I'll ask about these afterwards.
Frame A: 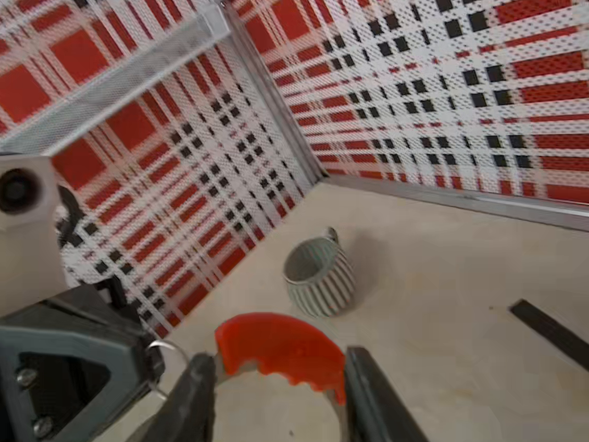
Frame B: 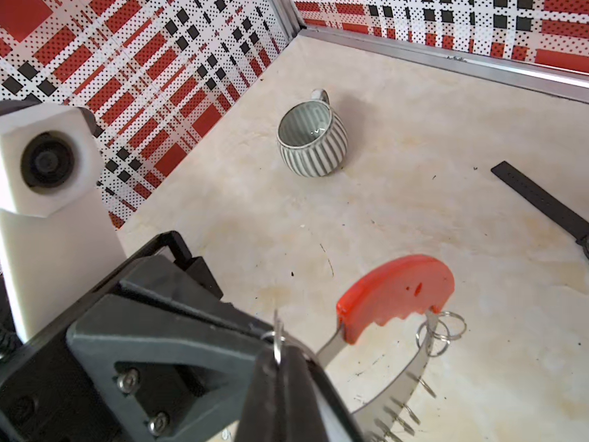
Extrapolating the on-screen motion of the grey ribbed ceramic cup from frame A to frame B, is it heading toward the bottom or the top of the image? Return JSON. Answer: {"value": "the top"}
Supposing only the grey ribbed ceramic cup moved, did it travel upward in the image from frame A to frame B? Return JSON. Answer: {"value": "yes"}
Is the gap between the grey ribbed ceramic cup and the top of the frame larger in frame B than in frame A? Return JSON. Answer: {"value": "no"}
